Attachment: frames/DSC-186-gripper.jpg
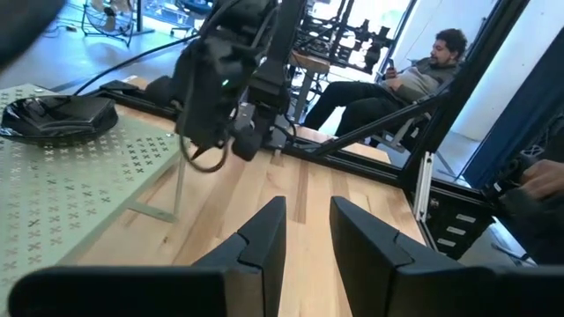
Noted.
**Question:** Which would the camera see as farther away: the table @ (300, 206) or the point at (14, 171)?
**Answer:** the table @ (300, 206)

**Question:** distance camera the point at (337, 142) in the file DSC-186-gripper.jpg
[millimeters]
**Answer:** 644mm

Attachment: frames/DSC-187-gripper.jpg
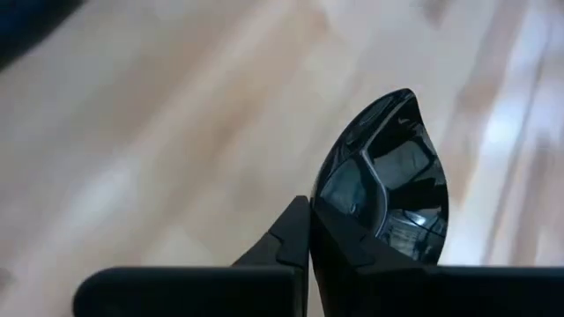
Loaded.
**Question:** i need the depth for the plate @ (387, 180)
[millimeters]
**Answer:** 128mm

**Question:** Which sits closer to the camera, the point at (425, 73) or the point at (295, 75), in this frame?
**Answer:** the point at (295, 75)

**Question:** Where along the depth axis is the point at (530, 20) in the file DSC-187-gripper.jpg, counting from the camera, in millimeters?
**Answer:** 330mm

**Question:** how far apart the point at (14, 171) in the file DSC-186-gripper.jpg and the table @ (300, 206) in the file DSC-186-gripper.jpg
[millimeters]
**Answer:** 385mm

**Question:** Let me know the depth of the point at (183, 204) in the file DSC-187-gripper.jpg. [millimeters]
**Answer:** 167mm

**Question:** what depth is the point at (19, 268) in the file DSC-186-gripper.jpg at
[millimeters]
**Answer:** 171mm

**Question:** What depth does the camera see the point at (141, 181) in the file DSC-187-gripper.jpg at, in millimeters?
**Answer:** 162mm

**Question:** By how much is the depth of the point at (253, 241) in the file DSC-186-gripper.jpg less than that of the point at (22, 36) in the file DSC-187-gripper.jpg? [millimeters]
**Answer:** 90mm

